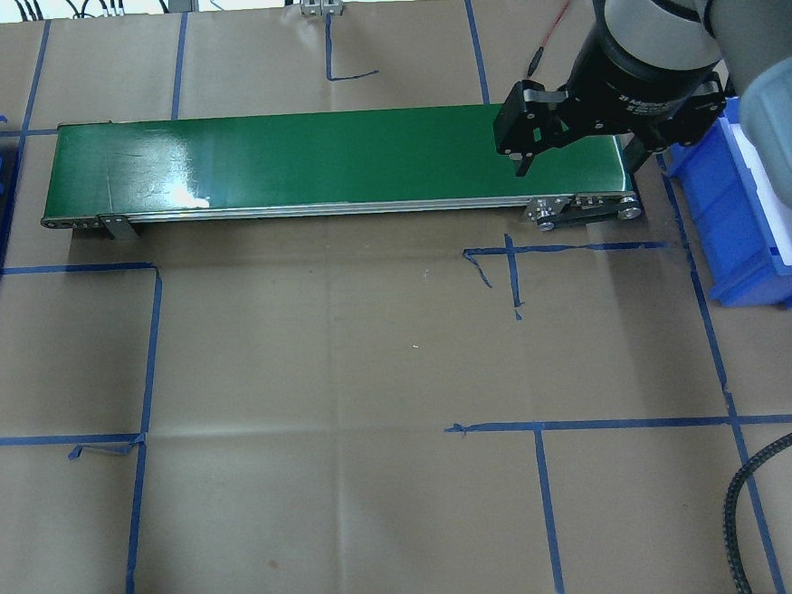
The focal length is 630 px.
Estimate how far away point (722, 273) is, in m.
0.818
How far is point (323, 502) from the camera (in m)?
0.753
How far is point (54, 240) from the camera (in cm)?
91.7
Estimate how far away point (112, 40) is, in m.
1.085
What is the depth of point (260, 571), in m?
0.725
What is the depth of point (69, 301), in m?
0.880
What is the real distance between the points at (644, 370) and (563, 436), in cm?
13.9
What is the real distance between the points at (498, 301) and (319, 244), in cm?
25.6
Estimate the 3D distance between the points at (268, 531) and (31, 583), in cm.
28.3
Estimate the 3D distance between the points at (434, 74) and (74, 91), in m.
0.585
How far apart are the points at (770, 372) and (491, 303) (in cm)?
34.9
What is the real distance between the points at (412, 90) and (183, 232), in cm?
42.0
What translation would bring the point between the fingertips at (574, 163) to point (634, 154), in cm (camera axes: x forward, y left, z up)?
-1.5, -4.3, 0.5
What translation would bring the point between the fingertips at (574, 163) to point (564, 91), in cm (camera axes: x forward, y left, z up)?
-8.7, 4.2, 3.7
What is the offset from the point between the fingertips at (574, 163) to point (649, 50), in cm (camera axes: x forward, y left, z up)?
-18.4, 3.2, 3.3
